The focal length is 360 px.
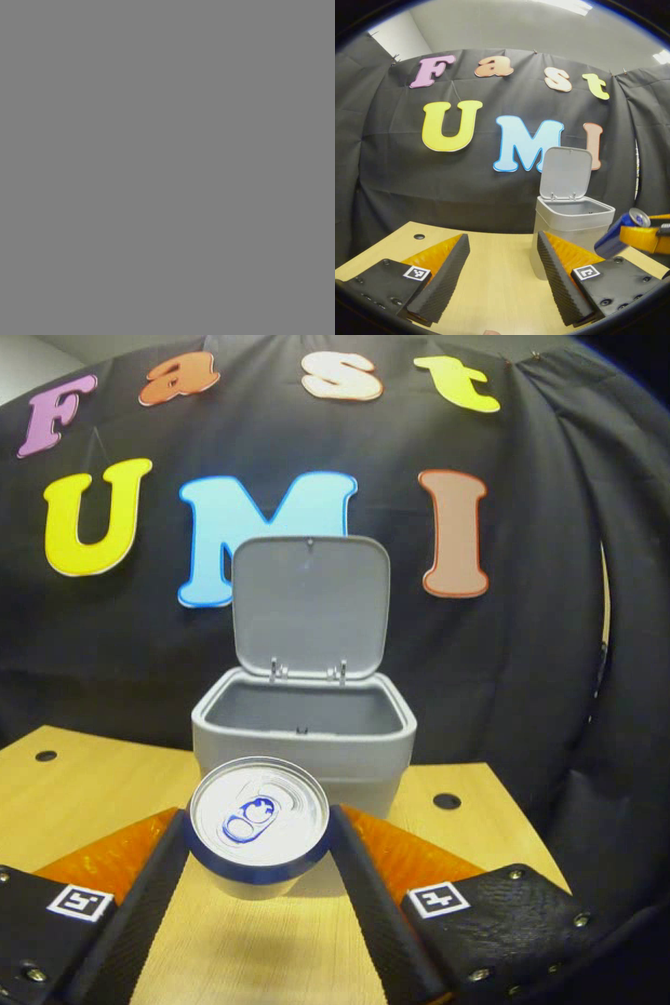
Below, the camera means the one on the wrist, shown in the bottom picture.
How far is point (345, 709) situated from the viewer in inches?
18.02

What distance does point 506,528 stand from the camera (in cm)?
62.1

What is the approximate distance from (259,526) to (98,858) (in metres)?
0.63

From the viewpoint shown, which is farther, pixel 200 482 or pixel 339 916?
pixel 200 482

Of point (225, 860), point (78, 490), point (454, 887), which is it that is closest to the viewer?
point (454, 887)

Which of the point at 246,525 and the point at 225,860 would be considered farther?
the point at 246,525

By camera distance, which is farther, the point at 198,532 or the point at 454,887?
the point at 198,532

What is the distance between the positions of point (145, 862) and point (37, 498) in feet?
3.16

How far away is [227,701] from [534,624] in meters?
0.65

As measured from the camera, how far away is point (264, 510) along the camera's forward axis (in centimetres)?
57.6

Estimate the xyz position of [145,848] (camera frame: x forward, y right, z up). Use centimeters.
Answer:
(9.4, -6.3, -7.4)

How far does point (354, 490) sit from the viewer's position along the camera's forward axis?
57.8cm

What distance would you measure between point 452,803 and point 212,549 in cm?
67.9

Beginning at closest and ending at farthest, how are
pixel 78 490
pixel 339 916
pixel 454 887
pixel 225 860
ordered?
pixel 454 887 → pixel 225 860 → pixel 339 916 → pixel 78 490

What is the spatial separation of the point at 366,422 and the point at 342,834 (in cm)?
78.3

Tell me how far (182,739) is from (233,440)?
74.6 centimetres

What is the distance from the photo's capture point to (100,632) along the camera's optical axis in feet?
2.00

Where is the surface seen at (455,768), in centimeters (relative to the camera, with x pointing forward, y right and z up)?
(65.6, 25.7, -22.5)

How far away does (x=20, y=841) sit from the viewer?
0.27 meters

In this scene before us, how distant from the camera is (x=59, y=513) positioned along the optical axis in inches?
20.67

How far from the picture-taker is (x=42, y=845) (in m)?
0.28

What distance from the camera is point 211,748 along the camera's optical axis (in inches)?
10.11

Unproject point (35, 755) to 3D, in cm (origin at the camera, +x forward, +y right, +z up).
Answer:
(47.1, -57.6, -20.5)
